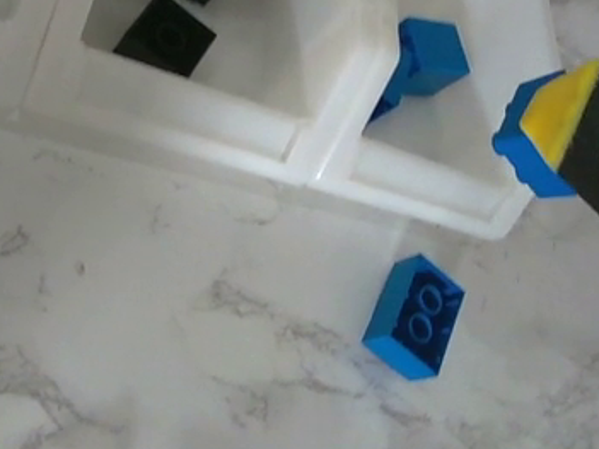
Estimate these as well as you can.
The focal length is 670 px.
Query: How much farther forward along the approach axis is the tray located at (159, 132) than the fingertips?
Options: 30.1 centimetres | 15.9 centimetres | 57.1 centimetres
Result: 15.9 centimetres
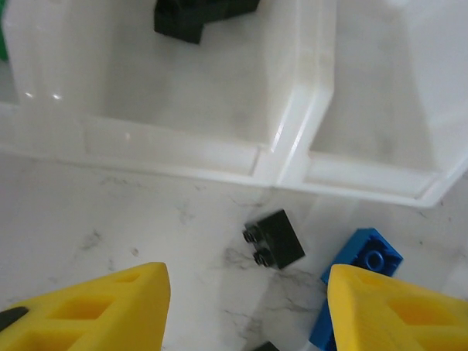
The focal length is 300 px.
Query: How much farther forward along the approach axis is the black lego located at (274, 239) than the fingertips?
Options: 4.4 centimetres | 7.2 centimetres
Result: 7.2 centimetres
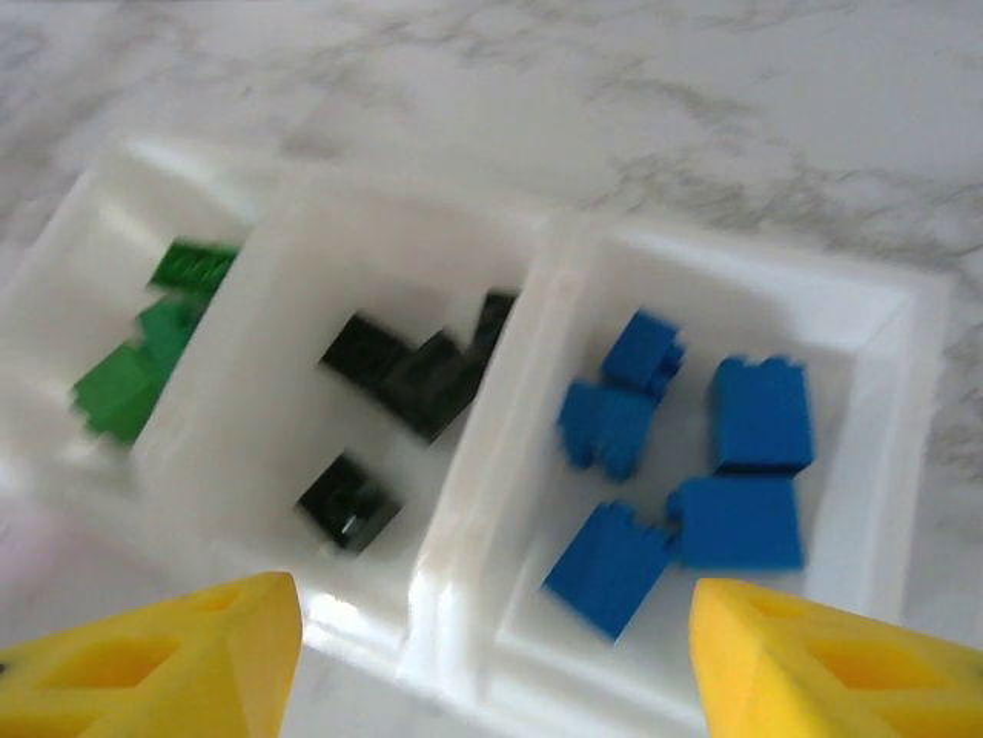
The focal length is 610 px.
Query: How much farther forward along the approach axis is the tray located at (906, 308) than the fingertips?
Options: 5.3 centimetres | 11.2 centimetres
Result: 11.2 centimetres
